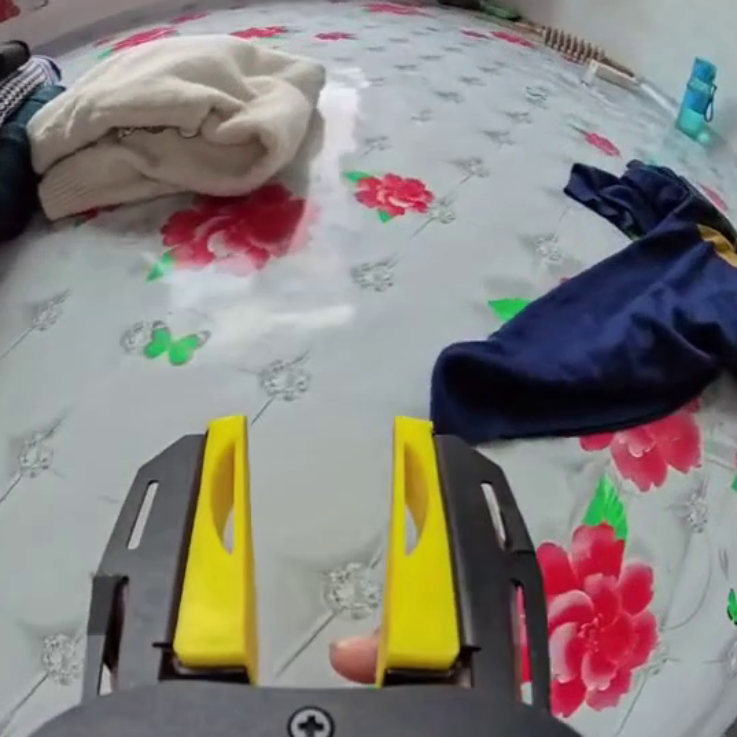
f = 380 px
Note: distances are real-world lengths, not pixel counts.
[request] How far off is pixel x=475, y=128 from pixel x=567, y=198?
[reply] 17.1 centimetres
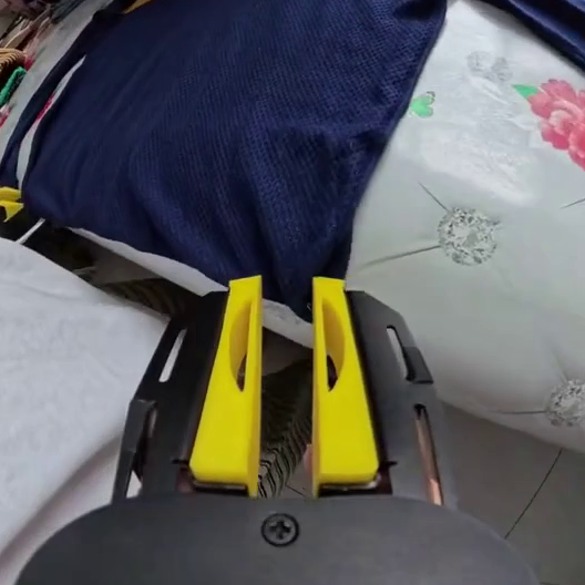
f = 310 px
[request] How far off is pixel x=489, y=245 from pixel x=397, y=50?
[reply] 16.4 centimetres
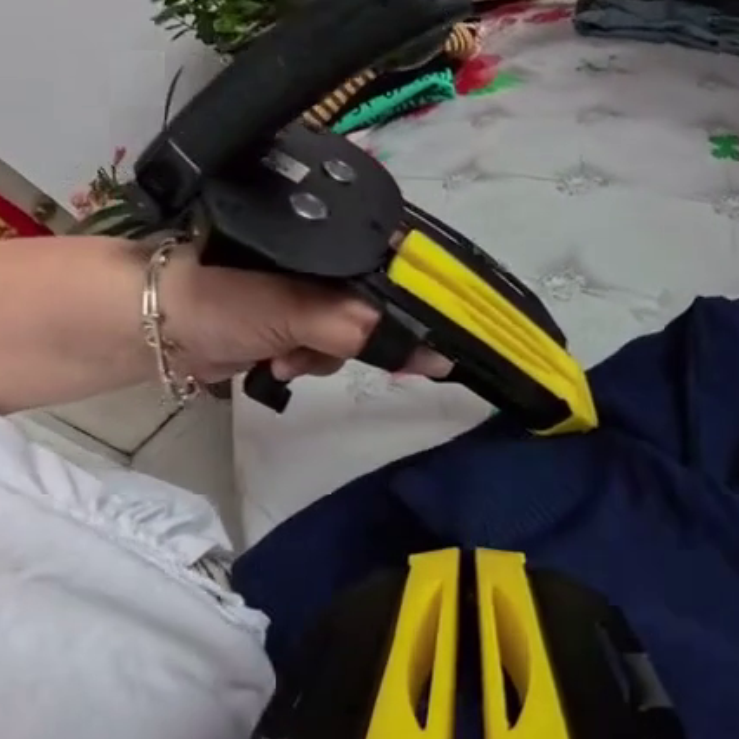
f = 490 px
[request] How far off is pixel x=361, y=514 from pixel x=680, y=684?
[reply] 18.2 centimetres
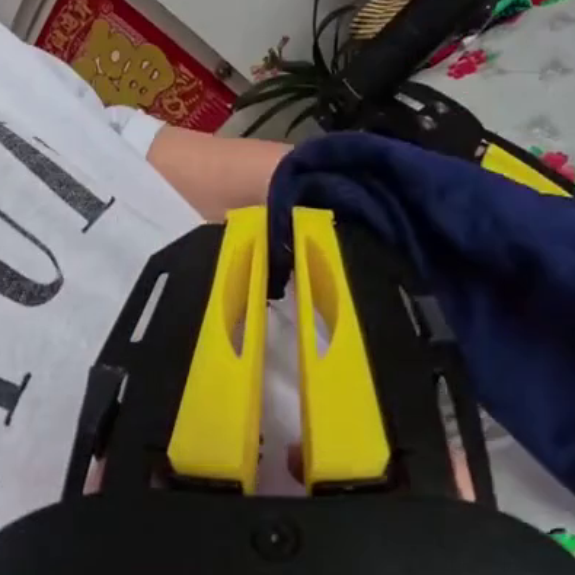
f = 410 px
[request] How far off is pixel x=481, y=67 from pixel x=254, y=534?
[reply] 70.0 centimetres
